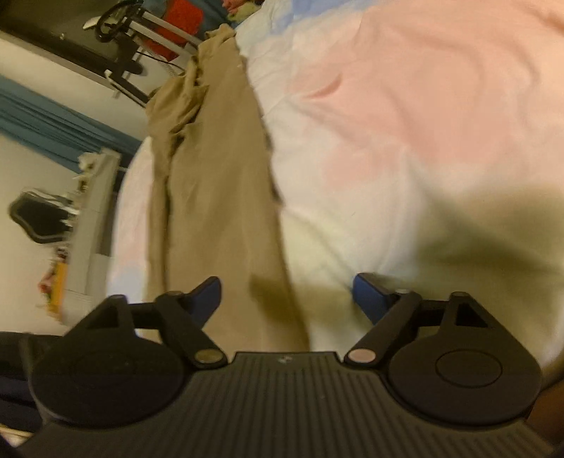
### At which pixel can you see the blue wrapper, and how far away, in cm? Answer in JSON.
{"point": null, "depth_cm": null}

